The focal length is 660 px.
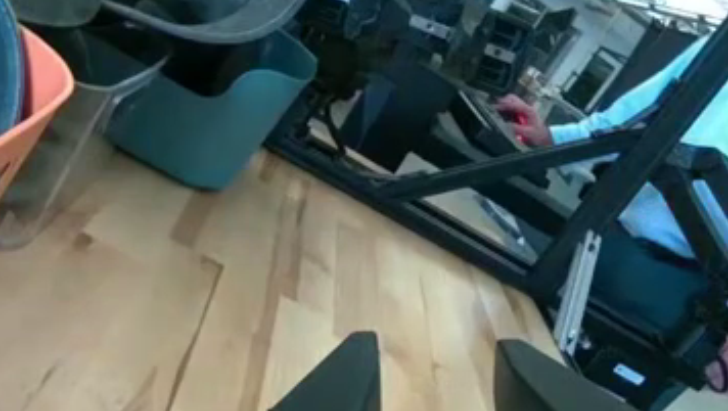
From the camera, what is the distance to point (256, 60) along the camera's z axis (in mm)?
504

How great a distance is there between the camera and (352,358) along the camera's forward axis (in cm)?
9.4

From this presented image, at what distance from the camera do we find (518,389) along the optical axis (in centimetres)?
9.0

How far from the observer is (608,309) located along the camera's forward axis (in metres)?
0.76

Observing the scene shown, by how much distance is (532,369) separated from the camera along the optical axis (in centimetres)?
9.1

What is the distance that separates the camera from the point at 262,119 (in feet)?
1.69

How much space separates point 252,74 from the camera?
481mm
